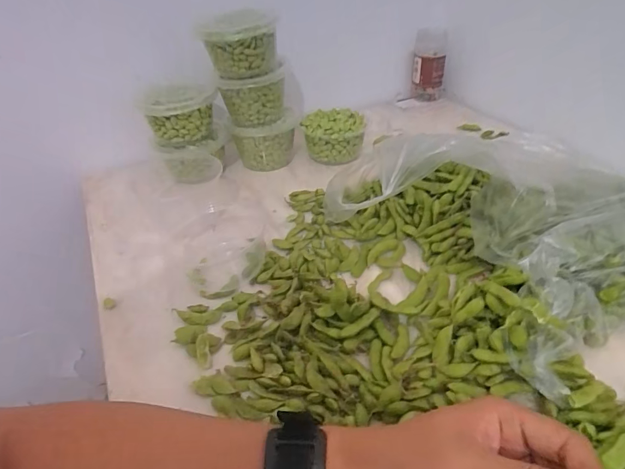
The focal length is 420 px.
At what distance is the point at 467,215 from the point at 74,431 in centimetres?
40.8

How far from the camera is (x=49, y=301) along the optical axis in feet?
4.841

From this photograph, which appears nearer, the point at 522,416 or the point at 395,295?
the point at 522,416

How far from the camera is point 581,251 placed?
0.378 m

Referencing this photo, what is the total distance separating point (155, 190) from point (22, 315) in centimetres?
117.6

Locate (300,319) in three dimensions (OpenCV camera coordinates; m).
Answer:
(-0.011, 0.080, 0.396)

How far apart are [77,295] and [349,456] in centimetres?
151.8

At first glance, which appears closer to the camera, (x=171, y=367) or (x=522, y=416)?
(x=522, y=416)

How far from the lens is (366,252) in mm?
482

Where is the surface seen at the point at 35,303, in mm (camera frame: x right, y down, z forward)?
(-974, 242, 1467)

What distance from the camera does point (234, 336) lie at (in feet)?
1.307

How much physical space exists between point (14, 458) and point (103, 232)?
0.357m

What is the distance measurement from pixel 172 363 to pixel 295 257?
0.576ft

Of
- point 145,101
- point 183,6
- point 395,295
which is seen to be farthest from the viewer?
point 183,6

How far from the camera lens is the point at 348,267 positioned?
468 millimetres

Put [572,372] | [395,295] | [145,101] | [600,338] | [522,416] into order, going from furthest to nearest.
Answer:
[145,101]
[395,295]
[600,338]
[572,372]
[522,416]

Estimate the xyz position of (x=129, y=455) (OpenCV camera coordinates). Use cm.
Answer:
(-11.1, 13.4, 25.4)

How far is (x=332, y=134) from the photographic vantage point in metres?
0.628

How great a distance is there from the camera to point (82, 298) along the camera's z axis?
149.7 centimetres

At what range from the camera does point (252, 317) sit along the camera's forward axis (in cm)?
41.6

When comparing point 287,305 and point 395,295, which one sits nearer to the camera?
point 287,305

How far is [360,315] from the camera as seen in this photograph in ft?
1.244

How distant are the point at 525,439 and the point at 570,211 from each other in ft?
0.957
